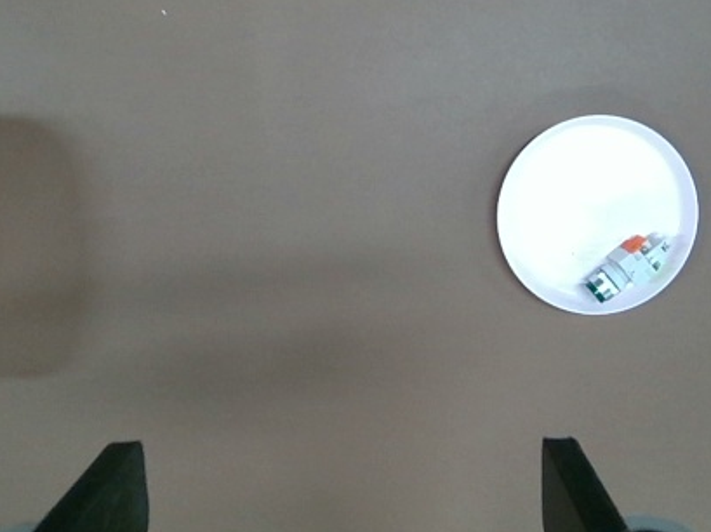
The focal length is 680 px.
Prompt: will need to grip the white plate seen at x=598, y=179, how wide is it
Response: about 18.5 centimeters

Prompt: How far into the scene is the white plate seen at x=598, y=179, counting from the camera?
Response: about 62.9 centimeters

